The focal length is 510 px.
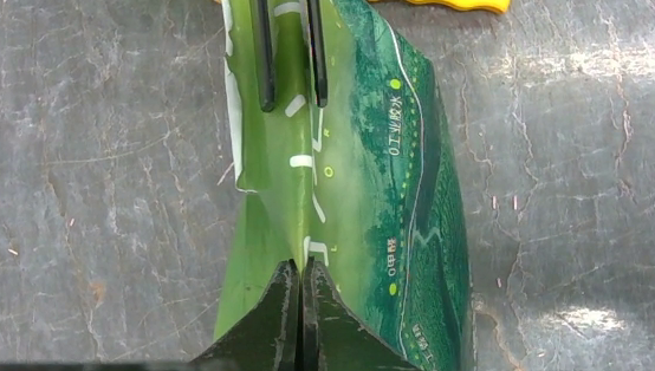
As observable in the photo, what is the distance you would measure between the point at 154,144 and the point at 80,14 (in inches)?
5.12

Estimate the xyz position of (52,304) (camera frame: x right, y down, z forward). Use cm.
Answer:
(-22.6, 9.8, 40.6)

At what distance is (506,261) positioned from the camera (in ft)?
1.076

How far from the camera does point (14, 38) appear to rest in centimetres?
43.1

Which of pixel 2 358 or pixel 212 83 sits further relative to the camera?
pixel 2 358

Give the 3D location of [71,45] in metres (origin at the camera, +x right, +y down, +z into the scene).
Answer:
(-0.211, -0.115, 0.416)

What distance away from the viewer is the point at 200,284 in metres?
0.376

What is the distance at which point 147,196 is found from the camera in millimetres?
391

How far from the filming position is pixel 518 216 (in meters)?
0.328

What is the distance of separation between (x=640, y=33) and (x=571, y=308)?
17.3 cm

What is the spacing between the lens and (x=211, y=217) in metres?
0.378

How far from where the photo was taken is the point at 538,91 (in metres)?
0.330

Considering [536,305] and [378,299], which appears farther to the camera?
[536,305]

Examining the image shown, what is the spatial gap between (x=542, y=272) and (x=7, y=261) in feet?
1.371

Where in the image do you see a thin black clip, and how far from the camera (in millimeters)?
(265,43), 143 millimeters

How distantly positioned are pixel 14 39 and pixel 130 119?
0.138 m

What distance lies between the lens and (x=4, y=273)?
0.419m

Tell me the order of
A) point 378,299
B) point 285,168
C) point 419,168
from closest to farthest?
point 285,168 < point 378,299 < point 419,168
